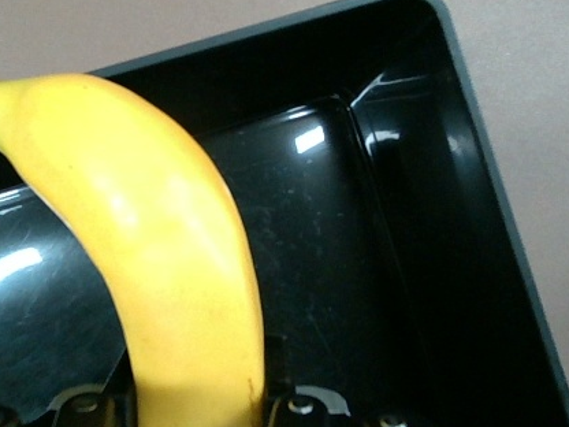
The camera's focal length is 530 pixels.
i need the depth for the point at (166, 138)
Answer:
12.4 cm
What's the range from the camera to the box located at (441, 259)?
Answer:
22.1 cm
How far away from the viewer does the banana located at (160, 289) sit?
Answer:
11.9 cm
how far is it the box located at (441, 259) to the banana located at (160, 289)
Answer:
13.6 cm
